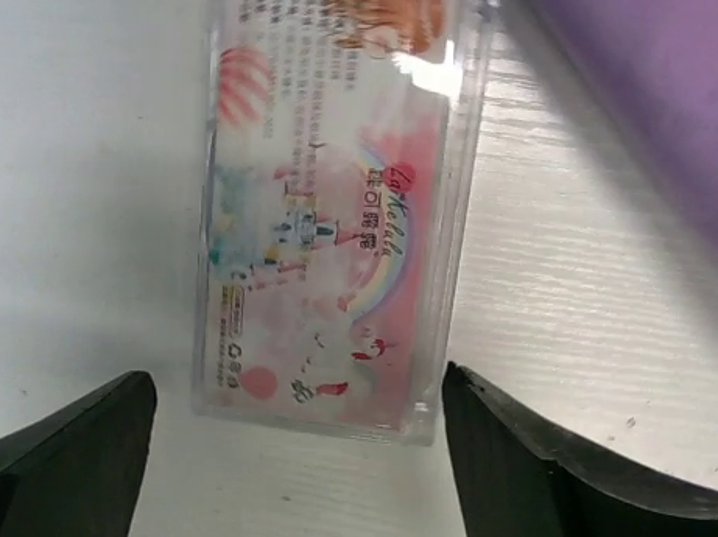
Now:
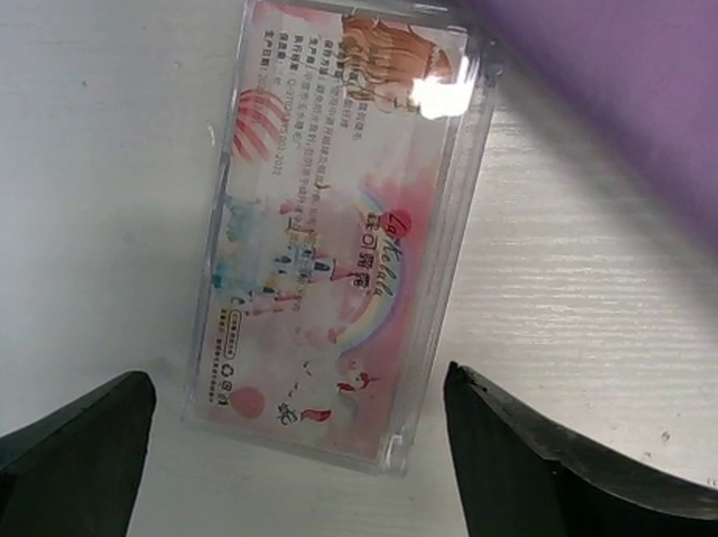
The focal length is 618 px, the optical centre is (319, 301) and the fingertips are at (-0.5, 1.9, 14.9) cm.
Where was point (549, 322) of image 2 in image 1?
[532, 291]
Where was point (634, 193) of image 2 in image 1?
[636, 167]
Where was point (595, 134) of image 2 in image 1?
[608, 91]
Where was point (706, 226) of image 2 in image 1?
[708, 204]
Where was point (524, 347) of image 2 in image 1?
[504, 315]
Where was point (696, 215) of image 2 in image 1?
[700, 191]
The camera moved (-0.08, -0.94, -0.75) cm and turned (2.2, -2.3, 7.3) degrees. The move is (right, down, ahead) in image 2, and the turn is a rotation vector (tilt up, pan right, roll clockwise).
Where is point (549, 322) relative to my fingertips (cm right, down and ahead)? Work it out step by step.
Same point in image 1: (532, 291)
Lens distortion: small
Corrected for the turn = (532, 291) rotated by (-2.2, 2.3, -7.3) degrees = (558, 286)
Parallax in y = 286 − 322 = -36 px
Pixels from centre = 286 − 301 = -15 px
Depth = (focal length × move down − pixels from centre × move ahead) ÷ parallax = (618 × (-0.94) − (-15) × (-0.75)) ÷ (-36) = (-580.92 − 11.25) ÷ (-36) = -592.17 ÷ (-36) = 16.4 cm
Right of the camera = (x − centre x) × depth ÷ focal length = (549 − 319) × 16.4 ÷ 618 = 6.1 cm
Down from the camera = (y − centre y) × depth ÷ focal length = (322 − 301) × 16.4 ÷ 618 = 0.6 cm
From the fingertips = (right, down, depth) − fingertips = (6.1, 0.6, 16.4) − (-0.5, 1.9, 14.9) = (6.6, -1.3, 1.5) cm
Would the fingertips close on that exact spot? no
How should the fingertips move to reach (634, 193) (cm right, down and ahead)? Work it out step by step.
Same point in image 1: (636, 167)
Lens distortion: small
Corrected for the turn = (636, 167) rotated by (-2.2, 2.3, -7.3) degrees = (646, 148)
Parallax in y = 148 − 193 = -45 px
Pixels from centre = 148 − 301 = -153 px
Depth = (focal length × move down − pixels from centre × move ahead) ÷ parallax = (618 × (-0.94) − (-153) × (-0.75)) ÷ (-45) = (-580.92 − 114.75) ÷ (-45) = -695.67 ÷ (-45) = 15.5 cm
Right of the camera = (x − centre x) × depth ÷ focal length = (634 − 319) × 15.5 ÷ 618 = 7.9 cm
Down from the camera = (y − centre y) × depth ÷ focal length = (193 − 301) × 15.5 ÷ 618 = -2.7 cm
From the fingertips = (right, down, depth) − fingertips = (7.9, -2.7, 15.5) − (-0.5, 1.9, 14.9) = (8.4, -4.6, 0.6) cm
Would the fingertips close on that exact spot? no
